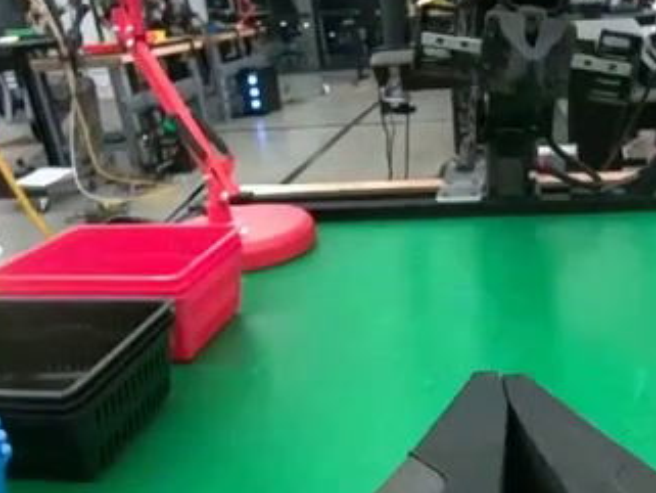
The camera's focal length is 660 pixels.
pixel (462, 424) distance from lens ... 8.3 cm
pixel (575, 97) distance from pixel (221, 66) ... 431.8 cm
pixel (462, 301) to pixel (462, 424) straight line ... 45.4 cm
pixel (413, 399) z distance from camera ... 40.6 cm
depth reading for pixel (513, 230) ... 66.7 cm
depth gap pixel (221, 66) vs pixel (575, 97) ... 409.5 cm
